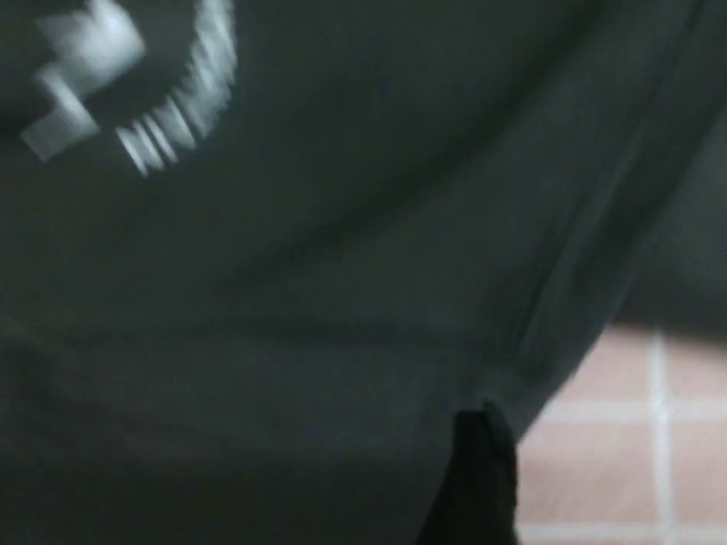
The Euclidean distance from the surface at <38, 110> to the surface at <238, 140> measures 6.9 centimetres.
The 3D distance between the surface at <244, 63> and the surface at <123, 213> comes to 6.4 centimetres.
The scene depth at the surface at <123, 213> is 23.6 centimetres.
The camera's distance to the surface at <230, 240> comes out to 23.1 centimetres.
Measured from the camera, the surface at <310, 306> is 22.4 centimetres away.
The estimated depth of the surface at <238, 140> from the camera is 23.2 centimetres.
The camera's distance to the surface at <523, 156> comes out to 22.2 centimetres.
